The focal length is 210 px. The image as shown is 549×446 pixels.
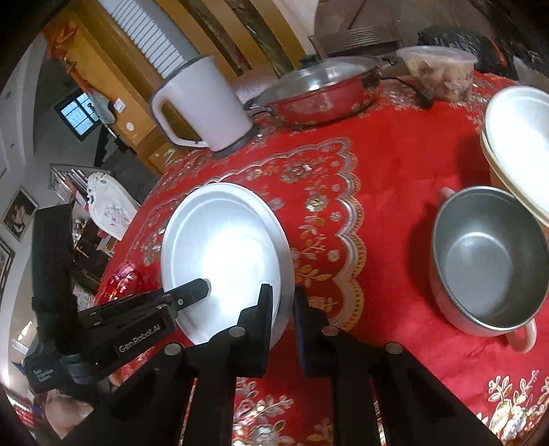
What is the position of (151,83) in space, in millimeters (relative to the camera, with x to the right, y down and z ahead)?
(-706, -839, 769)

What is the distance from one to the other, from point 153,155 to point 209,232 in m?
1.327

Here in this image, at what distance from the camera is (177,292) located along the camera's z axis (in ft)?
0.508

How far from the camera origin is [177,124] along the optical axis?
98.3 centimetres

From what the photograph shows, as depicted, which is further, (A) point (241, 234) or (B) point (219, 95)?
(B) point (219, 95)

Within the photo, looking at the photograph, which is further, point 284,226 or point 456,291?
point 284,226

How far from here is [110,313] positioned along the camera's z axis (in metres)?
0.130

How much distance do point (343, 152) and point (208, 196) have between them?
0.198 meters

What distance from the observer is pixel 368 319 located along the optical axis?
13.9 centimetres

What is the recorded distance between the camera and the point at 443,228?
4.38 inches

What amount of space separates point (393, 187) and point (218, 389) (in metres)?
0.221

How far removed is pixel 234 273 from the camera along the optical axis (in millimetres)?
184

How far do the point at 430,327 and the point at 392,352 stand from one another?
0.263 ft

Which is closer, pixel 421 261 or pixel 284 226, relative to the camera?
pixel 421 261

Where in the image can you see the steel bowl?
(487, 260)

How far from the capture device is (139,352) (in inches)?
3.38

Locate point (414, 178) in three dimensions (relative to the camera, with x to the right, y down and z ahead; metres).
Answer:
(0.142, -0.061, 0.185)

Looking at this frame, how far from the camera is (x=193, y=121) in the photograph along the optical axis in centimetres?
40.4
